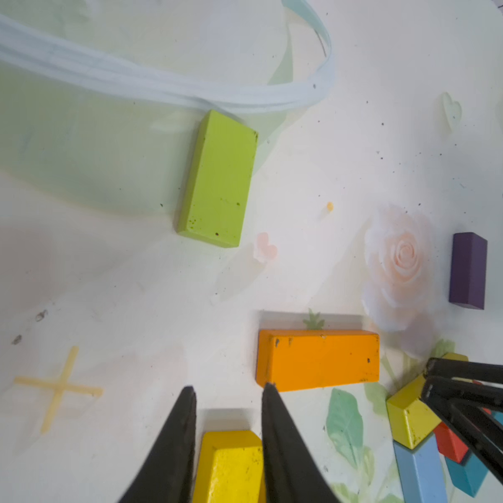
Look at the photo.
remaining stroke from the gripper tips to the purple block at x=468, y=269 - 14.6 centimetres.
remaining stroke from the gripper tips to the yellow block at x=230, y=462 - 1.5 centimetres.
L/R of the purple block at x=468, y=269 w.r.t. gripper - Right.
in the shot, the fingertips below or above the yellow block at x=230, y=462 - Above.
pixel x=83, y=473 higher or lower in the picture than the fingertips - Lower.
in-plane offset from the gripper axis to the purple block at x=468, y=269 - Right 20.6 centimetres / down 4.1 centimetres.
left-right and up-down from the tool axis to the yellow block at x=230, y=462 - Left 0.1 centimetres / down 6.2 centimetres.
